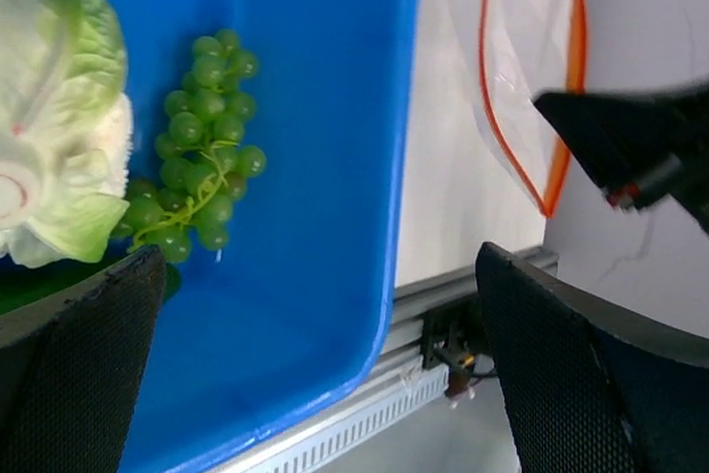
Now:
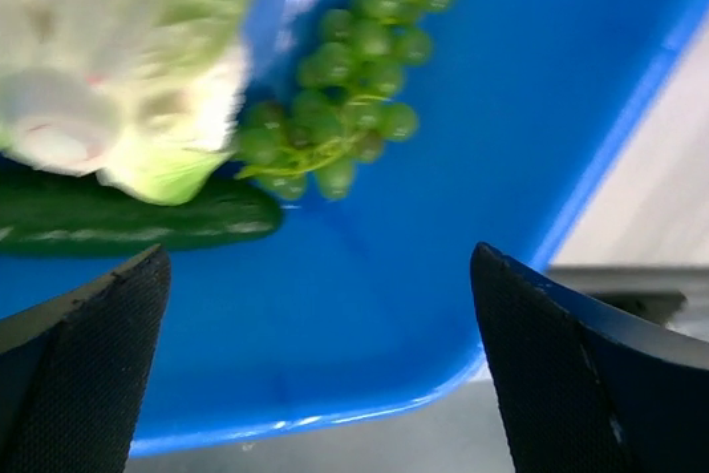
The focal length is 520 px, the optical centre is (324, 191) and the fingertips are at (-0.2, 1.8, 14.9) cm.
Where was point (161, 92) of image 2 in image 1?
[73, 138]
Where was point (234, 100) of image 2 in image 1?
[129, 145]
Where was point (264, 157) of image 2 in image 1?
[151, 219]
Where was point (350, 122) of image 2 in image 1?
[217, 160]
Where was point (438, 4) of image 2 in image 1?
[251, 70]
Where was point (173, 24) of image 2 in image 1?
[77, 76]
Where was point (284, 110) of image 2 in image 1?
[155, 183]
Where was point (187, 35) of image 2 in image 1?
[89, 84]
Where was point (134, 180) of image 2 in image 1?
[54, 235]
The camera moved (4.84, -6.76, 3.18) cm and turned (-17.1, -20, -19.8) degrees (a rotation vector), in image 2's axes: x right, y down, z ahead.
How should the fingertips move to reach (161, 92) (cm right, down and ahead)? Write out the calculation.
Match in image 1: (73, 138)
Lens distortion: small
With the camera's turn undone = (73, 138) rotated by (17.1, 20, 19.8) degrees = (315, -68)
Shift in y = -68 - 92 = -160 px
Pixels from centre = -68 - 191 = -259 px
Depth = (focal length * move down - pixels from centre * move ahead) / shift = (520 * (-6.76) - (-259) * 3.18) / (-160) = (-3515.2 - (-823.62)) / (-160) = -2691.58 / (-160) = 16.8 cm
Right of the camera = (x - centre x) * depth / focal length = (161 - 324) * 16.8 / 520 = -5.3 cm
Down from the camera = (y - centre y) * depth / focal length = (92 - 191) * 16.8 / 520 = -3.2 cm
From the fingertips = (right, down, depth) - fingertips = (-5.3, -3.2, 16.8) - (-0.2, 1.8, 14.9) = (-5.1, -5.0, 1.9) cm
If I closed now, would that point be between the fingertips? no
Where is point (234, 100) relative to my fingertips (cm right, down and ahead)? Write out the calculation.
Match in image 1: (129, 145)
Lens distortion: small
With the camera's turn undone = (129, 145) rotated by (17.1, 20, 19.8) degrees = (363, -47)
Shift in y = -47 - 100 = -147 px
Pixels from centre = -47 - 191 = -238 px
Depth = (focal length * move down - pixels from centre * move ahead) / shift = (520 * (-6.76) - (-238) * 3.18) / (-147) = (-3515.2 - (-756.84)) / (-147) = -2758.36 / (-147) = 18.8 cm
Right of the camera = (x - centre x) * depth / focal length = (234 - 324) * 18.8 / 520 = -3.3 cm
Down from the camera = (y - centre y) * depth / focal length = (100 - 191) * 18.8 / 520 = -3.3 cm
From the fingertips = (right, down, depth) - fingertips = (-3.3, -3.3, 18.8) - (-0.2, 1.8, 14.9) = (-3.1, -5.1, 3.9) cm
If I closed now, would that point be between the fingertips? no
